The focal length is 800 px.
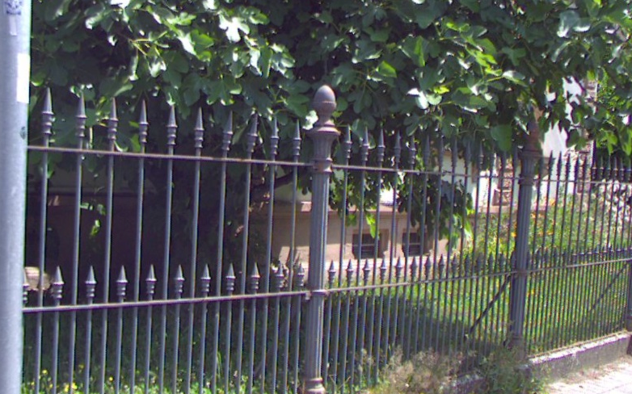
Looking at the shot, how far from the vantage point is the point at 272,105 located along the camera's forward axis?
4.50 meters

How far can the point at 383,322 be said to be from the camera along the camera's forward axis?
607 cm

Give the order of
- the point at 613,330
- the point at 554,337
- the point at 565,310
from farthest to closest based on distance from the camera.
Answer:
the point at 565,310 → the point at 613,330 → the point at 554,337

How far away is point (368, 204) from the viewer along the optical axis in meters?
9.34

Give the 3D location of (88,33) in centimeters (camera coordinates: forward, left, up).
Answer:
(439, 128, 89)

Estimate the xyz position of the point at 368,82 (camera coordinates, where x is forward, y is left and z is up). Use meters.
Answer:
(4.96, -0.29, 0.66)

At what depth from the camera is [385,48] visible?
4.68 m

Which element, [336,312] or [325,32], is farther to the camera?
[336,312]

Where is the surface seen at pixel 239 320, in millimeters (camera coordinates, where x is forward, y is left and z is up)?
(5584, 541, -834)

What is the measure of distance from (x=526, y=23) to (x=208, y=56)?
215cm

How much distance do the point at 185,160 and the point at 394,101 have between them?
1.24 meters

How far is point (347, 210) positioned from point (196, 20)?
15.9 feet

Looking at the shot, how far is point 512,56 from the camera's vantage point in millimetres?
5271

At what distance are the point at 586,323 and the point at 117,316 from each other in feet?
11.7

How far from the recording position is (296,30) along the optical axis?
5.31 meters

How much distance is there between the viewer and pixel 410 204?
7764 mm

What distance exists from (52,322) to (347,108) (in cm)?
236

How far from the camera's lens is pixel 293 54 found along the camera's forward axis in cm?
457

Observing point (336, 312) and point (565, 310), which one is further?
point (565, 310)

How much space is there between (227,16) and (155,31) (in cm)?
40

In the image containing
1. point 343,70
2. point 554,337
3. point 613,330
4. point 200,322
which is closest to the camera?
point 343,70

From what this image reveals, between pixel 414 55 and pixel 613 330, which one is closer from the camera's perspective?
pixel 414 55

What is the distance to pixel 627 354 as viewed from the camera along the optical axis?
683 centimetres
